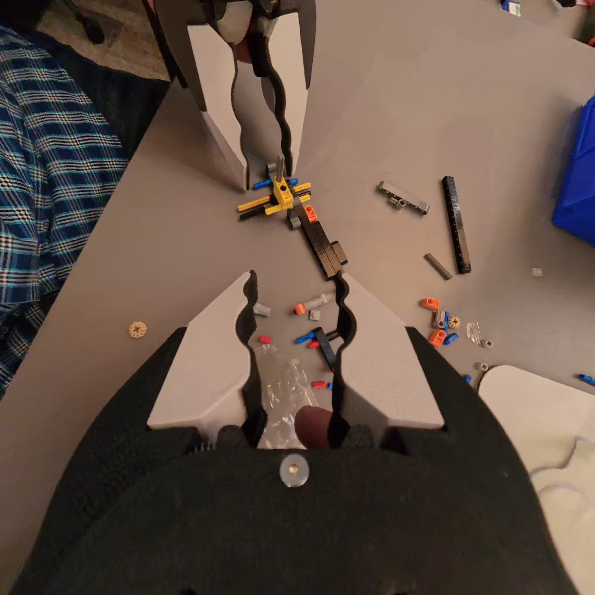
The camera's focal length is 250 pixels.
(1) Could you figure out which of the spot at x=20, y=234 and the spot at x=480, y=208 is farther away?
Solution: the spot at x=480, y=208
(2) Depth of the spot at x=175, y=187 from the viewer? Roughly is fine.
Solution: 22 cm
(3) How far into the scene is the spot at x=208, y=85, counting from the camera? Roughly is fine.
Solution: 16 cm
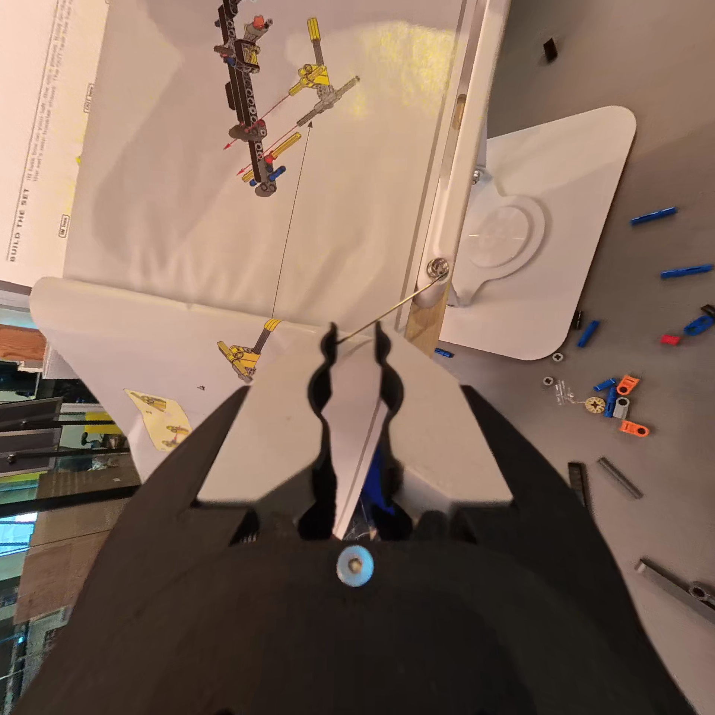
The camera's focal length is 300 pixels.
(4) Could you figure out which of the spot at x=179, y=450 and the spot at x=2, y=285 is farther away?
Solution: the spot at x=2, y=285
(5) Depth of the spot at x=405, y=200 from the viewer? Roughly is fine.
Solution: 16 cm
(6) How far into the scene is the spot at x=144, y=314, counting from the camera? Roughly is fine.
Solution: 16 cm
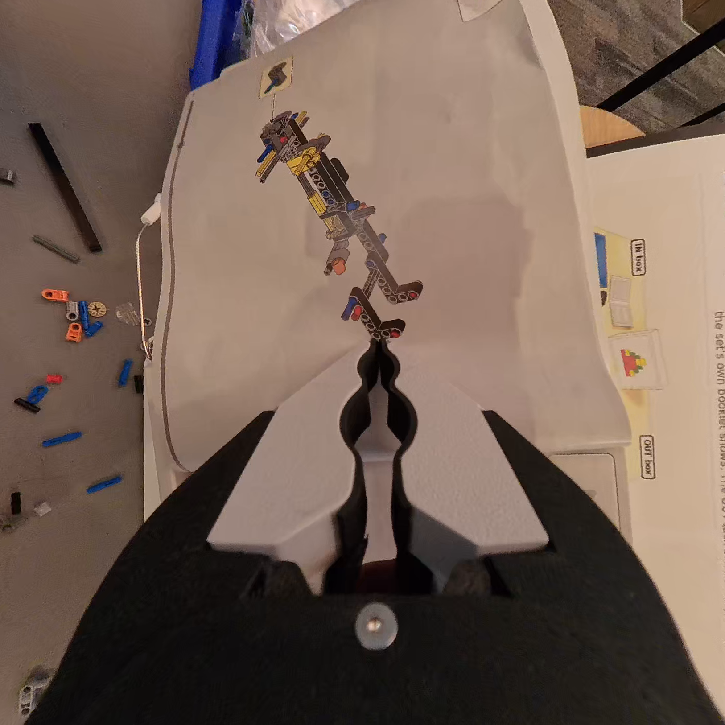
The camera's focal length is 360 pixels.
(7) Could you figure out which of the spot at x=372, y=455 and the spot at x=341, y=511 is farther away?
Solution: the spot at x=372, y=455
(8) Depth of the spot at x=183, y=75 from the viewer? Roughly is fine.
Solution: 36 cm
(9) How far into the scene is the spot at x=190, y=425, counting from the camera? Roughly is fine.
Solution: 17 cm
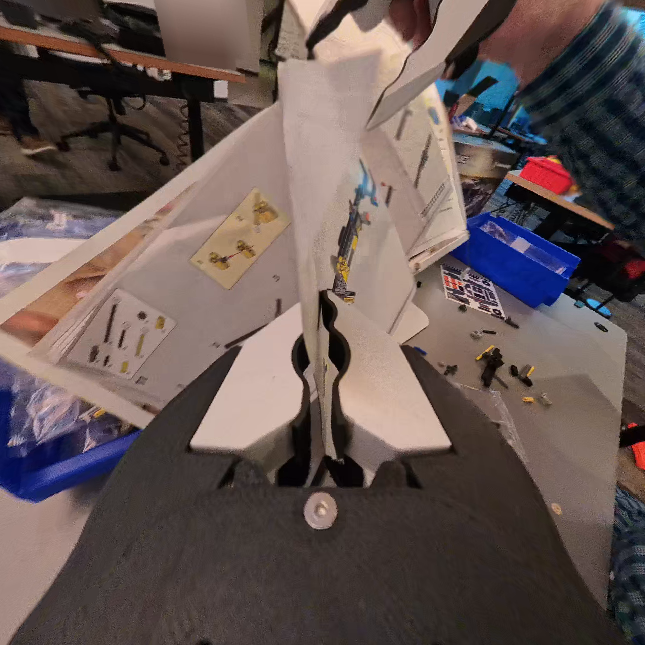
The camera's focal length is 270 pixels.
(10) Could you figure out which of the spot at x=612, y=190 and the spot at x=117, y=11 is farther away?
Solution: the spot at x=117, y=11
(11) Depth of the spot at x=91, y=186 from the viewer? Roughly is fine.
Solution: 174 cm
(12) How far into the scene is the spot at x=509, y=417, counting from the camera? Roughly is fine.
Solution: 43 cm
